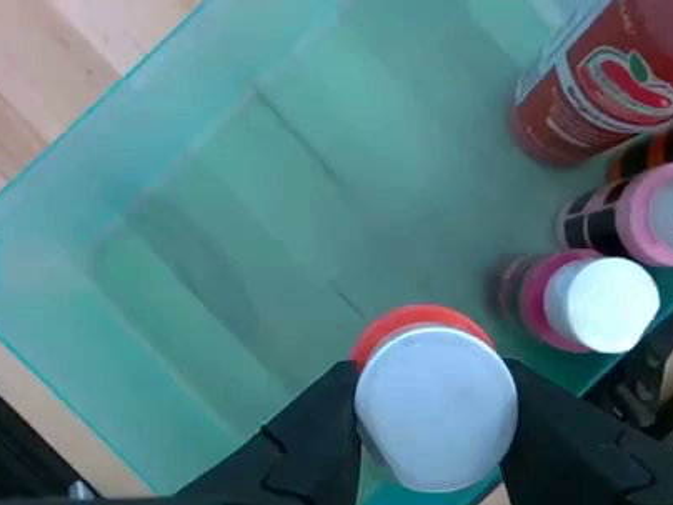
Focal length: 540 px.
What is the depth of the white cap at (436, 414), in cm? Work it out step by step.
Physical size ≈ 2.6 cm
Edges: (436, 327), (436, 490)
Size in the image = 490 - 327 = 163 px
Depth = focal length * physical size / size in the image = 540 * 2.6 / 163 = 8.6 cm
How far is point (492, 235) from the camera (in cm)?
25.0
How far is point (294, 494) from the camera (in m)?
0.059
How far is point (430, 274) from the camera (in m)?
0.250
